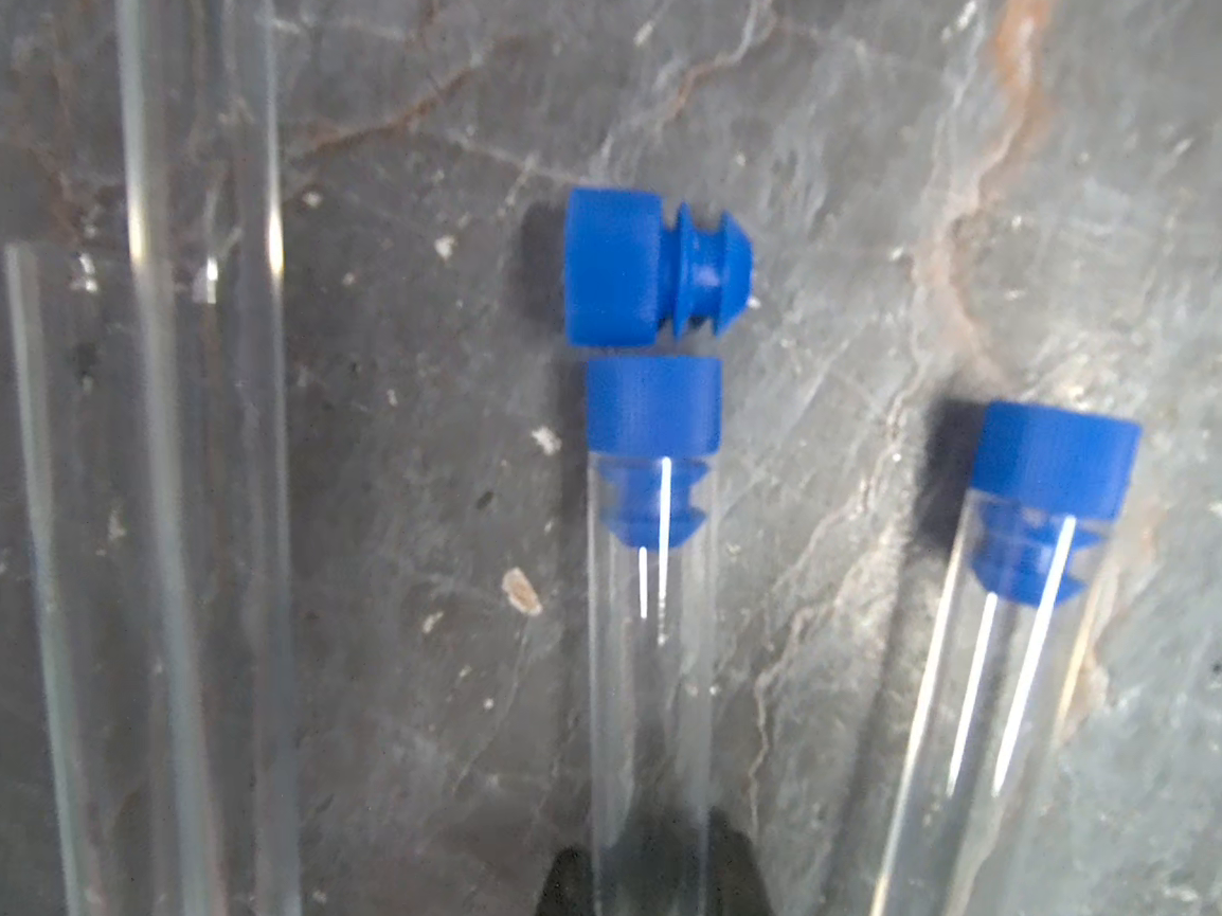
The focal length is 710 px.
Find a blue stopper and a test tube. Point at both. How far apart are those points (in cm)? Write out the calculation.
Blue stopper: pixel (648, 272), depth ≈ 7.5 cm
Test tube: pixel (1050, 471), depth ≈ 7.6 cm
Gap across the image ≈ 4.7 cm
Depth gap = 7.6 − 7.5 = 0.1 cm
Total distance = √(gap across the image² + depth gap²) = √(4.7² + 0.1²) = 4.7 cm
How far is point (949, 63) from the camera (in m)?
0.08
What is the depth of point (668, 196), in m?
0.09
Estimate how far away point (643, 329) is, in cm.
7.7
